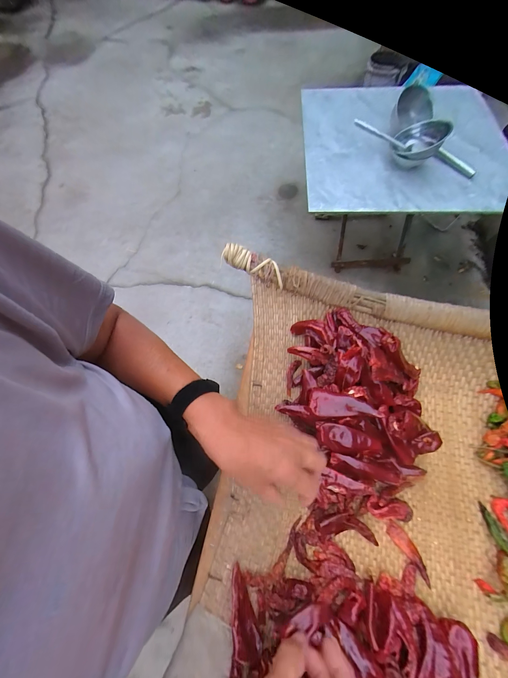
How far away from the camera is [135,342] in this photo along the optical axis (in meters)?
0.300

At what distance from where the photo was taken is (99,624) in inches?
6.21

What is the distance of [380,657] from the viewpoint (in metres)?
0.275

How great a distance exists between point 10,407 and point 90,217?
71.08 inches

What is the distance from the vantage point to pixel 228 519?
32.7 cm

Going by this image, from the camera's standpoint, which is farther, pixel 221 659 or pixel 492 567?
pixel 492 567

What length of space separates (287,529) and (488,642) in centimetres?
26.6

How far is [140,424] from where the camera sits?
21.5cm

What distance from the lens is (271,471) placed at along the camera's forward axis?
0.792 ft

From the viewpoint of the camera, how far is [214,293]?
1.354 meters

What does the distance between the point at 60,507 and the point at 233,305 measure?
1227 mm

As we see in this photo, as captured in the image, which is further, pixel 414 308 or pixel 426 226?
pixel 426 226

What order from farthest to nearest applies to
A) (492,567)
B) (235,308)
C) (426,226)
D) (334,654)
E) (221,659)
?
1. (426,226)
2. (235,308)
3. (492,567)
4. (221,659)
5. (334,654)

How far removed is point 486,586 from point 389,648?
15.8 cm

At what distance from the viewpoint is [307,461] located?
0.271m

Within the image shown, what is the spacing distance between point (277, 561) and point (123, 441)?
0.279m

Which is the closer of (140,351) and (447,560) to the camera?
(140,351)

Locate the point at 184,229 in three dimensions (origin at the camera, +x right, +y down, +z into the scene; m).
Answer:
(-0.384, -0.608, 1.383)

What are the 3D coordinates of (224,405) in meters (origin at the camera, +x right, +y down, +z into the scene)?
(-0.033, 0.073, 0.273)

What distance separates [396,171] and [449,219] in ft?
2.928

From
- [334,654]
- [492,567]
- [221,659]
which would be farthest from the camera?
[492,567]

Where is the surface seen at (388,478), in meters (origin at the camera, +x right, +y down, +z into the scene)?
(0.174, 0.181, 0.322)

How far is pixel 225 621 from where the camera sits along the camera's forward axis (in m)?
0.294
